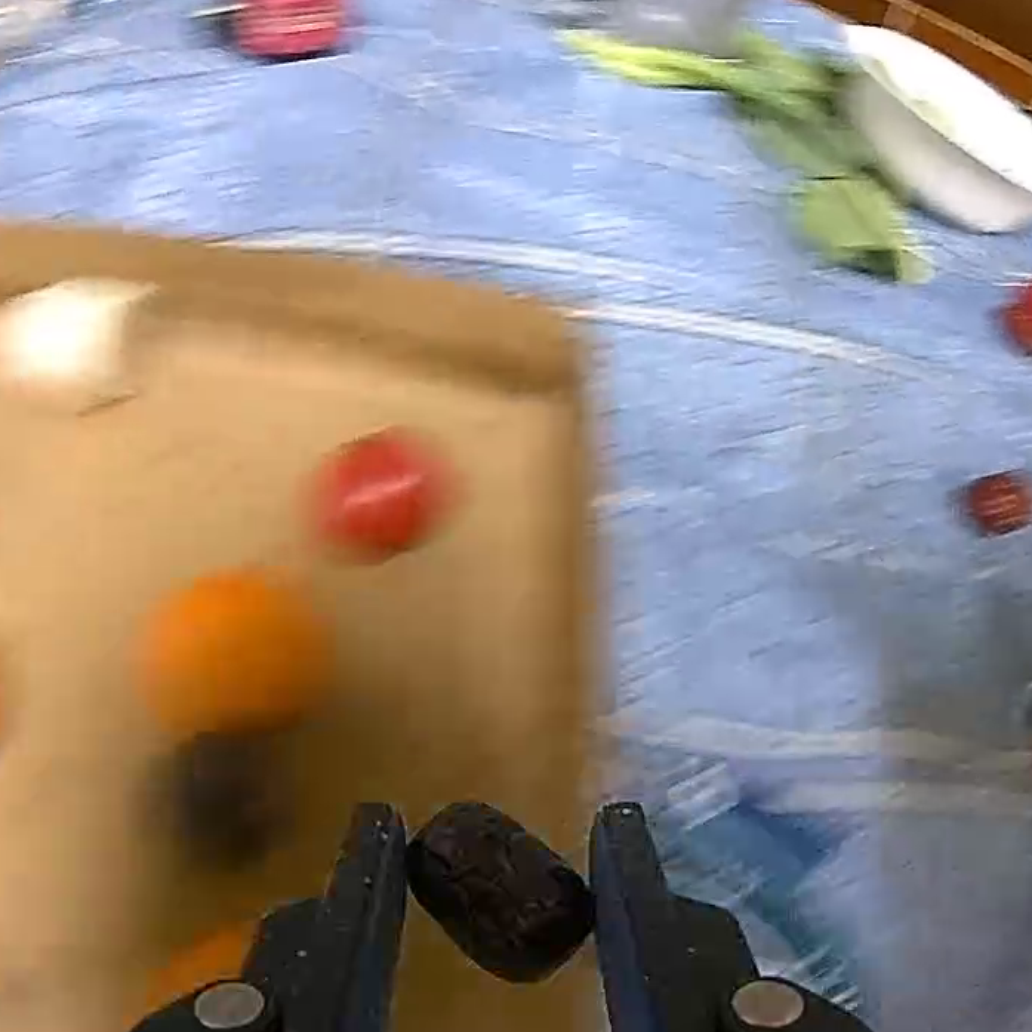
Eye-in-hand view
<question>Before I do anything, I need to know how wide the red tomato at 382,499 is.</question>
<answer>roughly 1.3 inches</answer>
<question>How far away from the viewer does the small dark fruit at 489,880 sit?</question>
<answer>Depth: 4.4 inches.</answer>
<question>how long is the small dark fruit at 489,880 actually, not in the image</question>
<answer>Best guess, 1.0 inches.</answer>
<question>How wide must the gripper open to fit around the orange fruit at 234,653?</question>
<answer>I'd say 1.6 inches.</answer>
